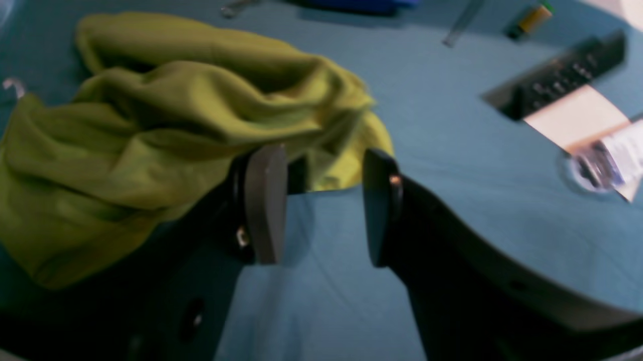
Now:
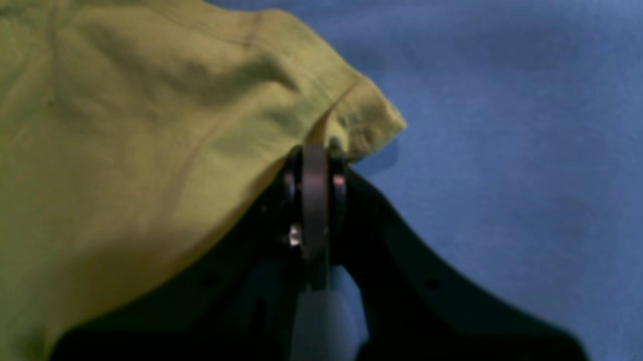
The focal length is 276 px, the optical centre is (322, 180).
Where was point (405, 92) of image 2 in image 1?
[341, 198]
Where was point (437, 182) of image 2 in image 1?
[344, 240]
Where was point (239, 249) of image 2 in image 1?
on the gripper
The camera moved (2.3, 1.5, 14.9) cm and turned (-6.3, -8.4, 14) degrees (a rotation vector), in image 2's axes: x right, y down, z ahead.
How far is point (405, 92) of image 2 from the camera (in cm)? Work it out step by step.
Same point in image 1: (341, 198)
Lens distortion: small
Corrected for the turn = (341, 198) rotated by (6.3, 8.4, -14) degrees = (382, 158)
Parallax in y = 158 - 92 = 66 px
Pixels from centre = 158 - 180 = -22 px
Depth = (focal length * move down - pixels from centre * move ahead) / parallax = (276 * 1.5 - (-22) * 14.9) / 66 = (414 - (-327.8)) / 66 = 741.8 / 66 = 11.2 cm
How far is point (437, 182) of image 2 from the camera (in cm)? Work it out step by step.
Same point in image 1: (344, 240)
Lens distortion: small
Corrected for the turn = (344, 240) rotated by (6.3, 8.4, -14) degrees = (395, 198)
Parallax in x = 395 - 437 = -42 px
Pixels from centre = 395 - 322 = 73 px
Depth = (focal length * move right - pixels from centre * move ahead) / parallax = (276 * 2.3 - 73 * 14.9) / (-42) = (634.8 - 1087.7) / (-42) = -452.9 / (-42) = 10.8 cm
